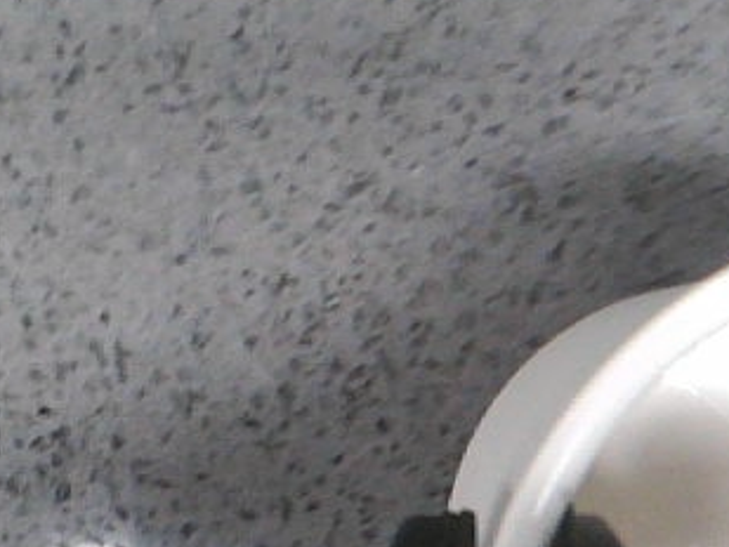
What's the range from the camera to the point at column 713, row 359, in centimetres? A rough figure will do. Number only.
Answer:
18
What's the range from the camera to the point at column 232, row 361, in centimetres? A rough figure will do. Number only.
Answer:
20
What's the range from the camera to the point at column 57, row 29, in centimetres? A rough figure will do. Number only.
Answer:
20
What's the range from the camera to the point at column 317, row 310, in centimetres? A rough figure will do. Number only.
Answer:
20
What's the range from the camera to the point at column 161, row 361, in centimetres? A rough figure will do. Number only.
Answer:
20
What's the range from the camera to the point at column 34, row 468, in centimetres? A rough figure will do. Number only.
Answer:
20
